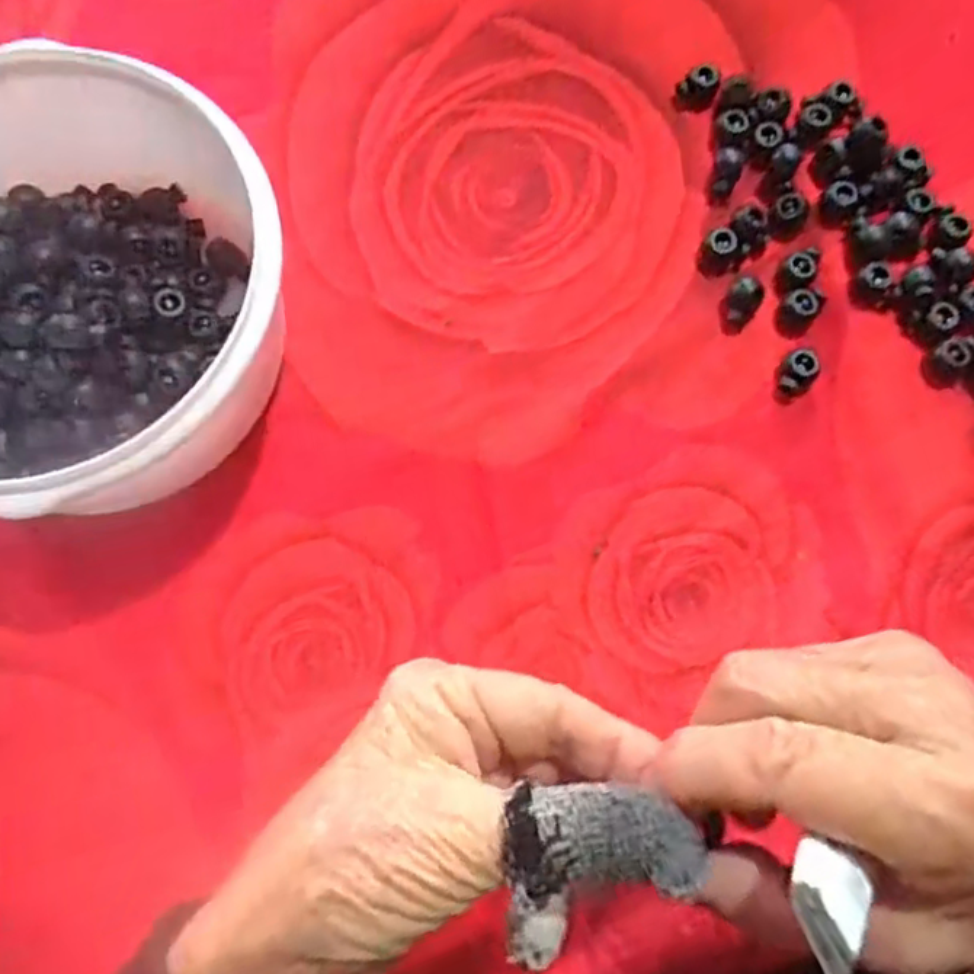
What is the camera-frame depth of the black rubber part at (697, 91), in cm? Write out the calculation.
Opposite edges: (697, 65), (697, 112)
Real span parallel to the image plane ~ 2.1 cm
Span in the image = 112 - 65 = 47 px
Focal length ~ 860 px
Depth = focal length * real span / span in the image = 860 * 2.1 / 47 = 38.4 cm
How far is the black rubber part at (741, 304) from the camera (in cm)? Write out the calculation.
Opposite edges: (755, 276), (725, 333)
Real span parallel to the image plane ~ 2.7 cm
Span in the image = sqrt((755 - 725)**2 + (333 - 276)**2) = 64 px
Depth = focal length * real span / span in the image = 860 * 2.7 / 64 = 36.3 cm
